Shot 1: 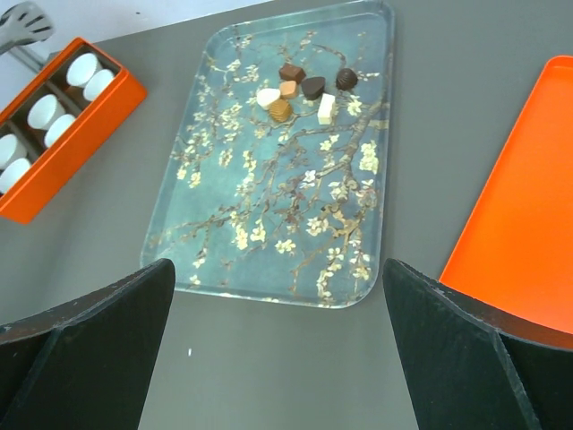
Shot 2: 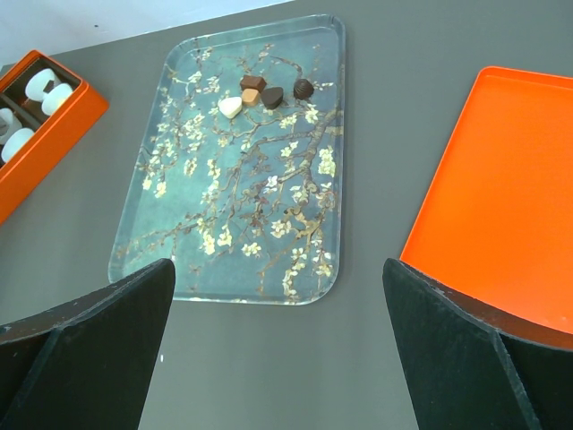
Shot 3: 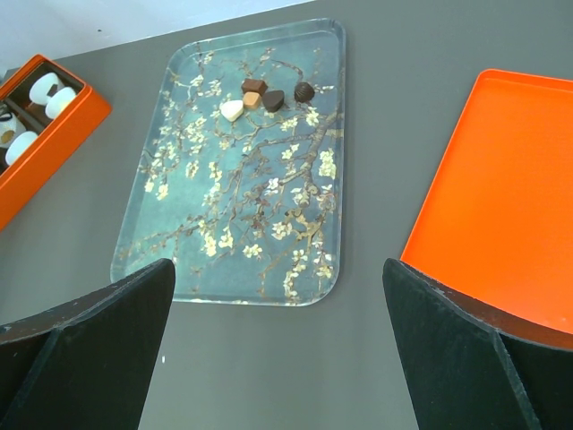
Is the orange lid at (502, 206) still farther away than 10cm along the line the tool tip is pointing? yes
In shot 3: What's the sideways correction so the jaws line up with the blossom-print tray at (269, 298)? left 1.6cm
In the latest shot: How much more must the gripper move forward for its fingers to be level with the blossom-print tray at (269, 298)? 11.0cm
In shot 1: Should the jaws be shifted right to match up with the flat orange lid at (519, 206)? yes
